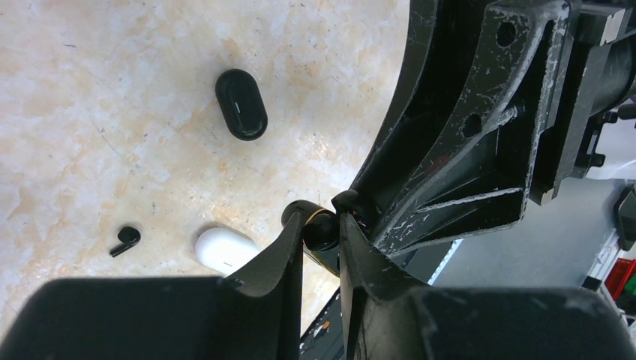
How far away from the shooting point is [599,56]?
0.367 ft

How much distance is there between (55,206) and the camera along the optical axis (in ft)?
0.867

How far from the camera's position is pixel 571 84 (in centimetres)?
11.8

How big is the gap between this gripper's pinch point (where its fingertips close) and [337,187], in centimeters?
23.6

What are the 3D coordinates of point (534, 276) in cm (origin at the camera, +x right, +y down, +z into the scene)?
(39.3, 17.9, 59.7)

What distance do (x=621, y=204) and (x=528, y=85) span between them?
0.810 meters

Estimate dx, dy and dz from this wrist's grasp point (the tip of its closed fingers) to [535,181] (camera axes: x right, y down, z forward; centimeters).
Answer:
(10.1, -1.8, 0.3)

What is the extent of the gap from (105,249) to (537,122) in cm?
33.1

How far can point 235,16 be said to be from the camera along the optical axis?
0.998ft

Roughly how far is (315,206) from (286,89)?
206 mm

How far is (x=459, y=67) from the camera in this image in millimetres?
151

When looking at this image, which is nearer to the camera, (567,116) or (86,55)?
(567,116)

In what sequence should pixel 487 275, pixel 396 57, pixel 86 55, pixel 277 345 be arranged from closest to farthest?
pixel 277 345
pixel 86 55
pixel 396 57
pixel 487 275

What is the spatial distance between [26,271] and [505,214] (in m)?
0.353

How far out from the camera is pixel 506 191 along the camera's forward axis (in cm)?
14.4

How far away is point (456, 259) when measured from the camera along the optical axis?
492 millimetres

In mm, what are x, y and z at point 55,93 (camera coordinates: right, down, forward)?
(-211, -69, 253)

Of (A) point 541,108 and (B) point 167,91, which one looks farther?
(B) point 167,91

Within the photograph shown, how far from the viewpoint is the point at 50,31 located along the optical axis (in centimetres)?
24.6

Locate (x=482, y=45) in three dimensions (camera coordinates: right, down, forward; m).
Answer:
(0.057, -0.049, 0.116)

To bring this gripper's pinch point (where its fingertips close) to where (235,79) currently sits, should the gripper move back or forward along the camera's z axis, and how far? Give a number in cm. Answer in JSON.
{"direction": "forward", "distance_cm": 14.4}

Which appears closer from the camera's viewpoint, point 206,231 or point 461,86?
point 461,86

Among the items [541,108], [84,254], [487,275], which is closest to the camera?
[541,108]

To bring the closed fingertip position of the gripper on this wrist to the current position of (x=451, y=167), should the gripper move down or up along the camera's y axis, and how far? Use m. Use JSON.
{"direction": "up", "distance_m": 0.024}

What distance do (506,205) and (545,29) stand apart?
0.083 m

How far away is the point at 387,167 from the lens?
16.4 centimetres

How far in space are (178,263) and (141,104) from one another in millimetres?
152
